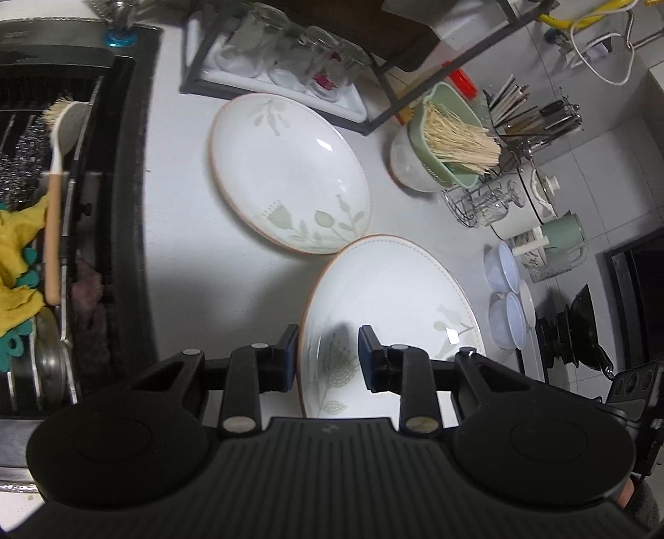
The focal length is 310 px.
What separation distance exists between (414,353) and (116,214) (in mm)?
212

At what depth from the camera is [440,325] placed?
0.710 feet

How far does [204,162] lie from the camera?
0.819ft

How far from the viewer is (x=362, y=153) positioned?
1.394 ft

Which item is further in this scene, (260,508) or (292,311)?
(292,311)

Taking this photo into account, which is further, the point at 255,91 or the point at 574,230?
the point at 574,230

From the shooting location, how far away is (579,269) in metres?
1.048

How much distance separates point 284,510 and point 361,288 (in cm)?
15.3

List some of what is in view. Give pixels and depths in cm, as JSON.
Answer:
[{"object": "raised plate", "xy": [386, 315], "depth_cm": 20.1}]

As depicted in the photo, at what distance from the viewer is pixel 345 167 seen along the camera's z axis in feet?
1.120

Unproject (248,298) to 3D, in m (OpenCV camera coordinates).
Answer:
(-0.065, 0.030, 0.237)

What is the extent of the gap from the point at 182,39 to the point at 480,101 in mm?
597

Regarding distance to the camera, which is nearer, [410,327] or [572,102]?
[410,327]

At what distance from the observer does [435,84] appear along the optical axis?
1.168 ft

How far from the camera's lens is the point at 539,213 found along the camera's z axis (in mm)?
637

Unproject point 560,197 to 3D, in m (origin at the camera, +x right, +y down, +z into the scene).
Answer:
(1.025, -0.280, 1.099)

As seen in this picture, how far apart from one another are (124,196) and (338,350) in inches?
7.40

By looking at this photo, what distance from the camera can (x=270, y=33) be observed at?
29.1cm
